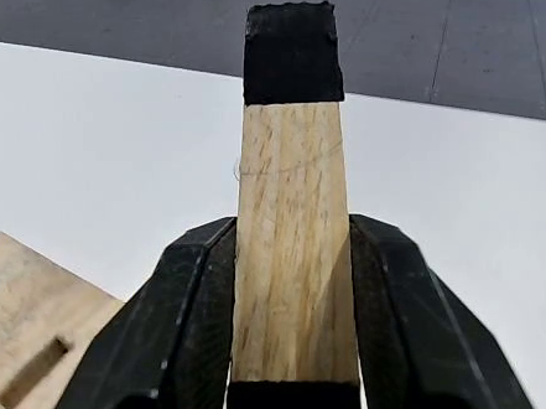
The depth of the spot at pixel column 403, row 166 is 31.5 cm.
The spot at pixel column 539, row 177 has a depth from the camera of 29.0 cm.
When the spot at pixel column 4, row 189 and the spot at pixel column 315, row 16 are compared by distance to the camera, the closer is the spot at pixel column 315, row 16.
